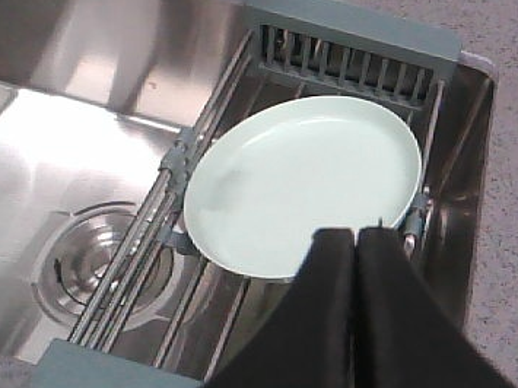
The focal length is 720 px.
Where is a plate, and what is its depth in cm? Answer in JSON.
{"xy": [308, 165], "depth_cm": 57.8}
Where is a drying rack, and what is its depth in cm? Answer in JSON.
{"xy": [305, 45], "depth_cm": 64.2}
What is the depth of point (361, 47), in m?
0.62
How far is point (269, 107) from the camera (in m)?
0.66
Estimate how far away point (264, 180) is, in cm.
57.5
